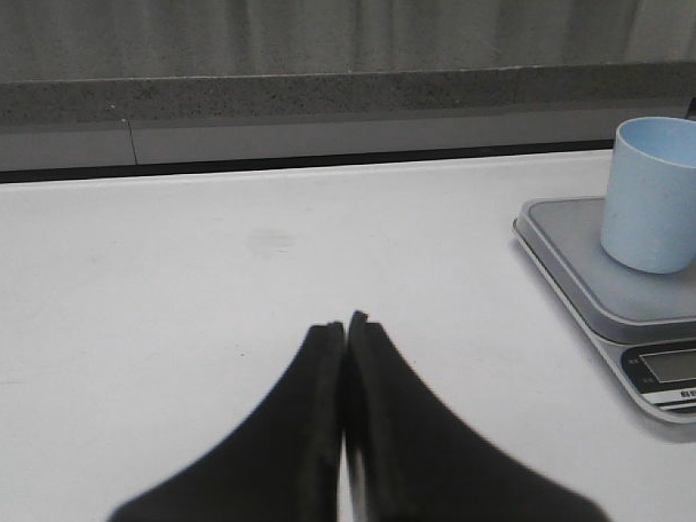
How much more depth does pixel (100, 459) have than pixel (445, 430)? Report lengths in cm. 21.6 cm
depth of pixel (255, 131)
Report lengths in cm. 54.6 cm
From the camera's point of view, is pixel (624, 341) or pixel (534, 142) farther away? Pixel (534, 142)
Going by depth from the camera, is pixel (108, 343) the nearer one relative to pixel (132, 152)? Yes
If you measured straight from pixel (624, 341) to pixel (445, 430) with a ruler, what would you get? Report lengths in cm. 30.7 cm
